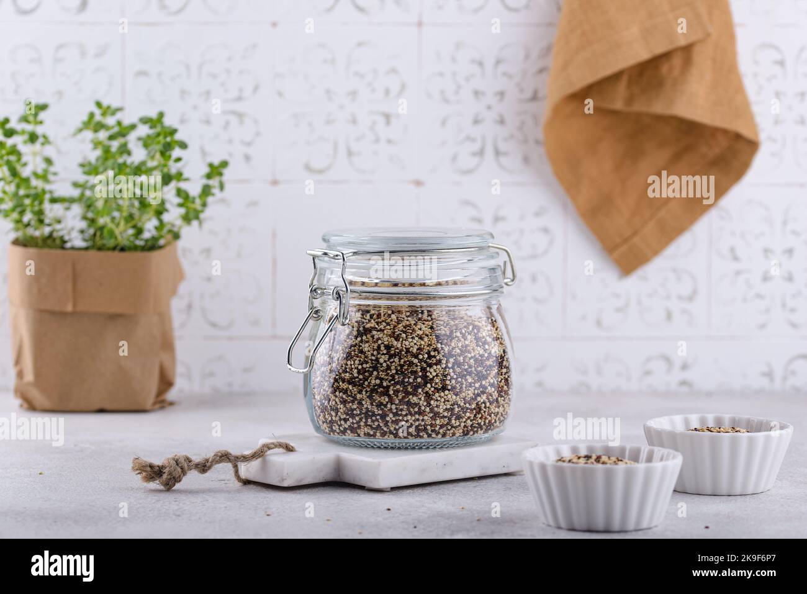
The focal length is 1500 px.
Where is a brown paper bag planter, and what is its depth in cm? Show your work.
Location: (92, 328)
Opposite edges: (10, 313), (172, 342)
Size in the image = √((172 − 10)² + (342 − 313)²) = 165 px
Physical size ≈ 11.2 cm
Distance = focal length × physical size ÷ size in the image = 1500 × 11.2 ÷ 165 = 101.8 cm
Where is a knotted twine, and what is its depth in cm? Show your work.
Location: (202, 465)
Opposite edges: (135, 472), (295, 449)
Size in the image = √((295 − 135)² + (472 − 449)²) = 162 px
Physical size ≈ 8.3 cm
Distance = focal length × physical size ÷ size in the image = 1500 × 8.3 ÷ 162 = 76.9 cm
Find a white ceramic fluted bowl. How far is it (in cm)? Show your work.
Location: (601, 486)
Opposite edges: (530, 485), (670, 486)
Size in the image = √((670 − 530)² + (486 − 485)²) = 140 px
Physical size ≈ 6.4 cm
Distance = focal length × physical size ÷ size in the image = 1500 × 6.4 ÷ 140 = 68.6 cm
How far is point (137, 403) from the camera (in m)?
1.031
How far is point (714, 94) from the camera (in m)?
1.081
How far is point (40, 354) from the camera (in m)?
1.008
